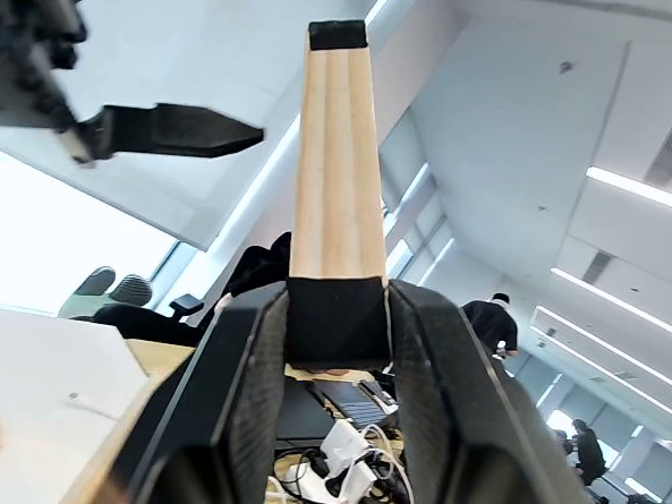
camera to the leaning leg at 338,169 distance pls
In inches, please. 4.9
Which is the more distant of the point at 237,145 and the point at 665,110? point at 665,110
distance camera the point at 73,432
In inches, please. 16.6
What distance is the point at 143,343 from the camera at? In inches, please. 28.5
Please determine how far apart the point at 668,24 and the leaning leg at 338,169 are. In inches, please. 86.9
Work out how much farther the point at 668,24 lies from the camera than the point at 133,110 does. In inches, please. 52.0
